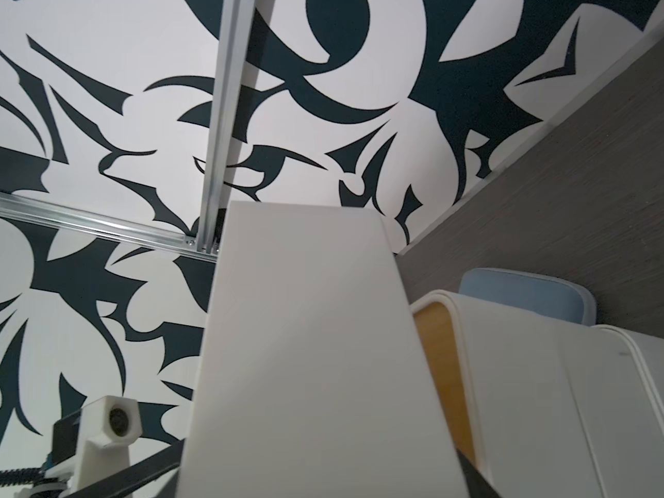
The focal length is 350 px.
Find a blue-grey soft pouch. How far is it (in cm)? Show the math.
Location: (524, 292)
Edges: (463, 275), (596, 308)
Span in pixels = sqrt((596 - 463)^2 + (308 - 275)^2) = 137 px
Physical span ≈ 16.2 cm
Depth = focal length * physical span / span in pixels = 350 * 16.2 / 137 = 41.4 cm
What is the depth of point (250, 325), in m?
0.090
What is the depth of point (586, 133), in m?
0.405
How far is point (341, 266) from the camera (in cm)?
10.9
